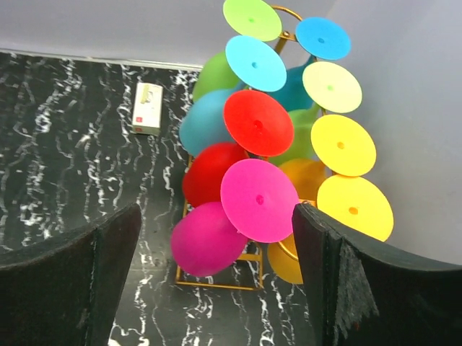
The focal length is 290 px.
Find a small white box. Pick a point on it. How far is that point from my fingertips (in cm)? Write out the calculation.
Where the fingertips would meet: pixel (216, 207), depth ≈ 14.9 cm
Small white box: pixel (148, 97), depth ≈ 61.7 cm
Forward = object depth − fingertip depth = 61.7 − 14.9 = 46.8 cm
Right of the fingertips ≈ -17.3 cm
Down from the fingertips ≈ -18.7 cm
Distance = √(forward² + right² + down²) = √(46.8² + (-17.3)² + (-18.7)²) = 53.3 cm
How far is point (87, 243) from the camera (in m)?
0.091
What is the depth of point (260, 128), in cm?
27.4
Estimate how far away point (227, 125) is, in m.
0.259
